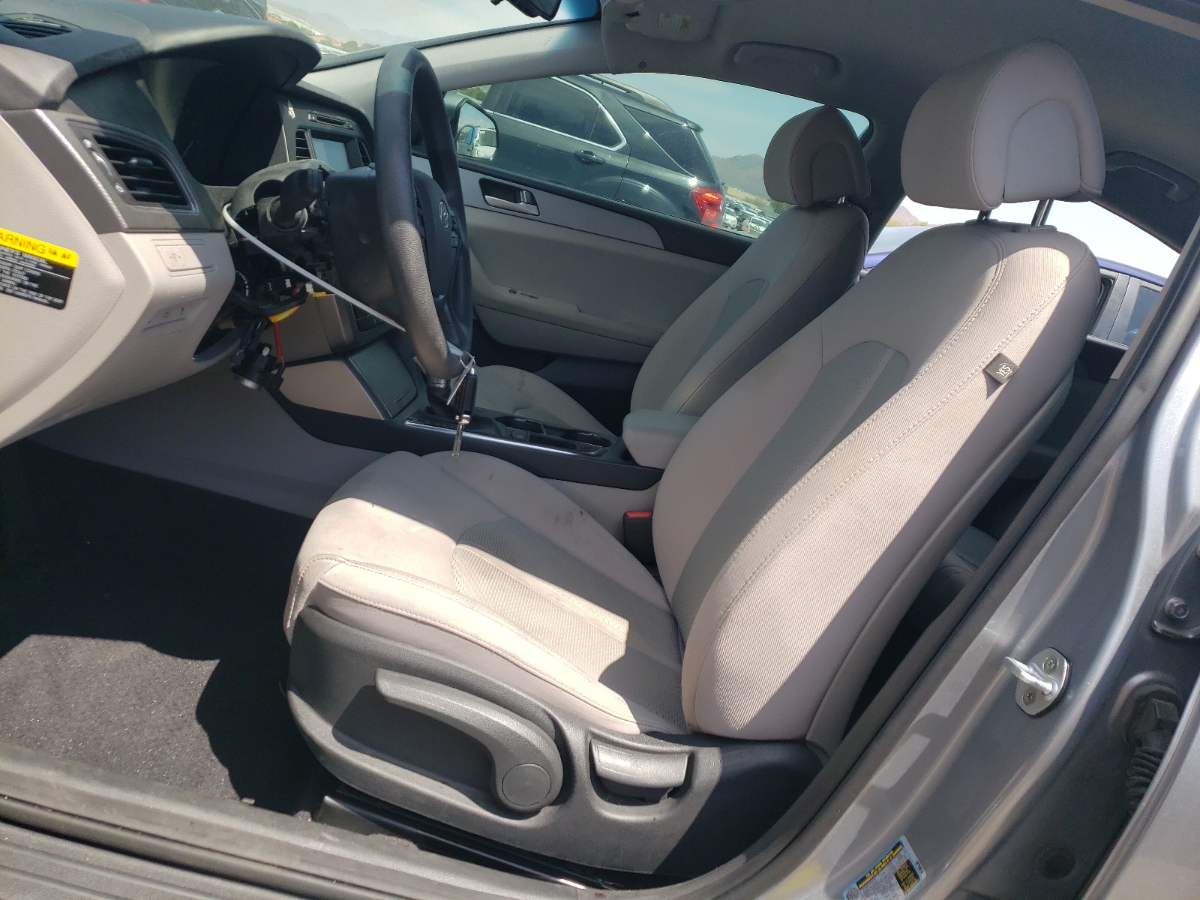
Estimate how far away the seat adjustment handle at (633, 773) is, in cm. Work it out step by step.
Edge pixels: (593, 765), (685, 778)
Actual size ≈ 10.3 cm
Size in pixels = √((685 - 593)² + (778 - 765)²) = 93 px
Focal length ≈ 900 px
Distance = focal length × actual size / size in pixels = 900 × 10.3 / 93 = 99.7 cm
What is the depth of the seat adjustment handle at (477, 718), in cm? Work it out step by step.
Edge pixels: (378, 668), (538, 809)
Actual size ≈ 23.3 cm
Size in pixels = √((538 - 378)² + (809 - 668)²) = 213 px
Distance = focal length × actual size / size in pixels = 900 × 23.3 / 213 = 98.5 cm
